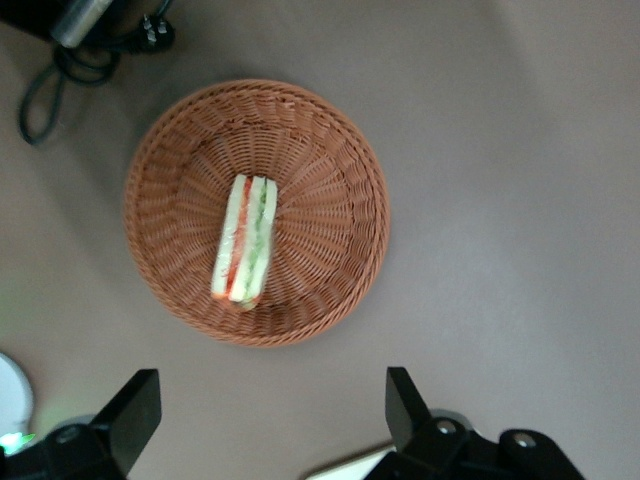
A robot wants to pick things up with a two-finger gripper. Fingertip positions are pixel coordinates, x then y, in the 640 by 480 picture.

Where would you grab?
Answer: [[203, 266], [282, 273]]

